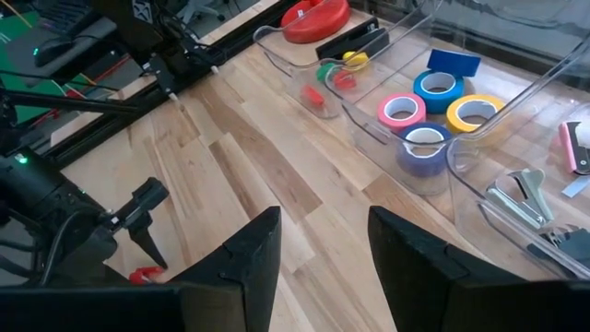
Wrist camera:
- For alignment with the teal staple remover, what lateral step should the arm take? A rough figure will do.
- 8 inches right
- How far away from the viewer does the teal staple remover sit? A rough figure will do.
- 11 inches
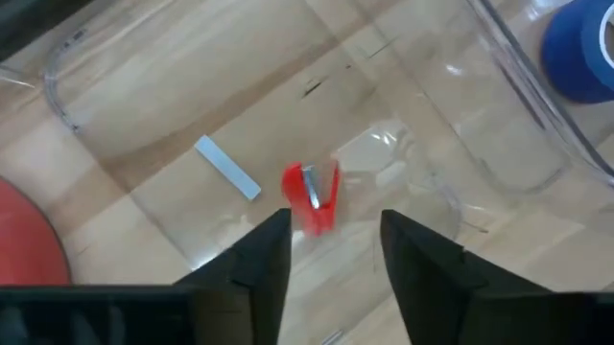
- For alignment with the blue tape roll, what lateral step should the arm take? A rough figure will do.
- 5 inches right
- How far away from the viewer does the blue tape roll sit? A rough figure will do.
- 6 inches
